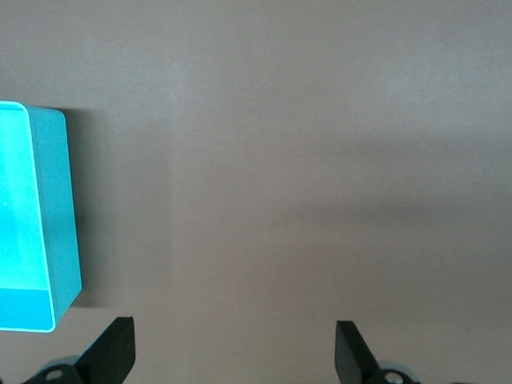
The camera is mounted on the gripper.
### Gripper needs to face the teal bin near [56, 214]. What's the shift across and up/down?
279mm left, 27mm up

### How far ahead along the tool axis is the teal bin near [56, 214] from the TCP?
about 327mm

